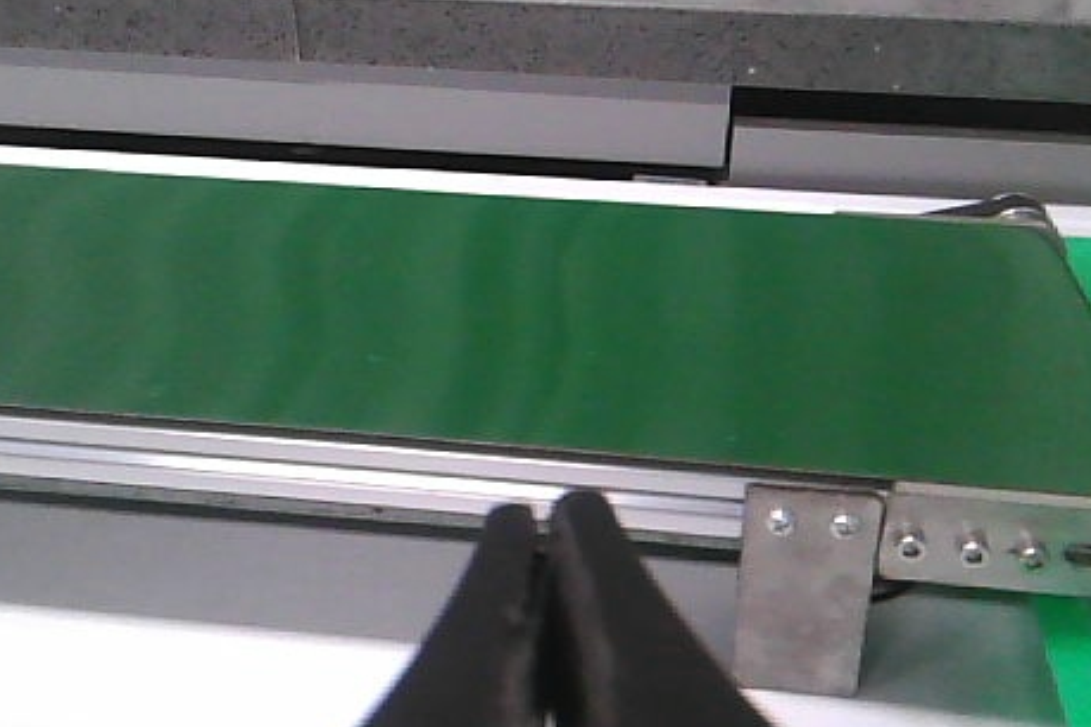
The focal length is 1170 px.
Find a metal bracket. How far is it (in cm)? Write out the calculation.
Position in the image: (811, 538)
Edge pixels: (741, 584), (871, 594)
Apparent span = √((871 - 741)² + (594 - 584)²) = 130 px
True span ≈ 3.3 cm
Distance = focal length × true span / apparent span = 1170 × 3.3 / 130 = 29.7 cm
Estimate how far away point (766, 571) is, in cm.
30.6
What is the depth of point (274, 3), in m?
0.59
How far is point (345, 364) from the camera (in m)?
0.34
